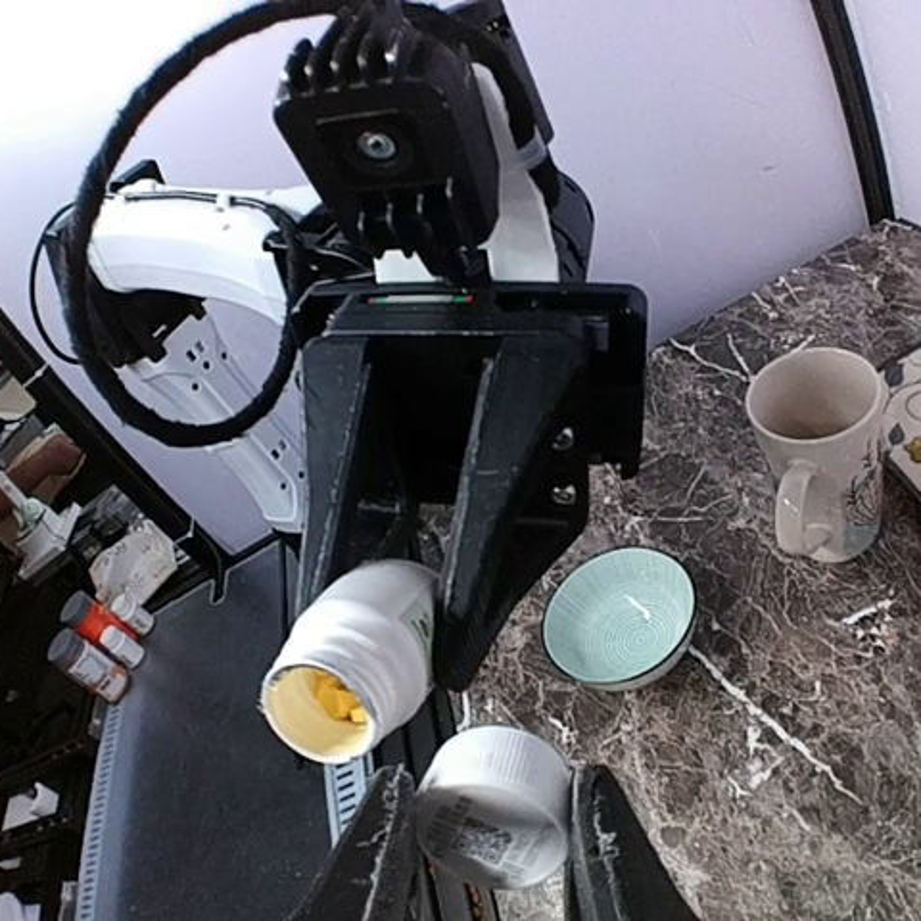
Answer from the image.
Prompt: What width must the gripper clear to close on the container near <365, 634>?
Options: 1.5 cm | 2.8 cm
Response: 2.8 cm

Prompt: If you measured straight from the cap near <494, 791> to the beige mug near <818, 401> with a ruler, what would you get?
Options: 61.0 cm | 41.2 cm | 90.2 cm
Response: 41.2 cm

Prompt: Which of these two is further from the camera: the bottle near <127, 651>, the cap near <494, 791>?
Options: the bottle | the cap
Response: the bottle

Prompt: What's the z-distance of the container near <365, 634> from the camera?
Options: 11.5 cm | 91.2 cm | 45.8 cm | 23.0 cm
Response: 11.5 cm

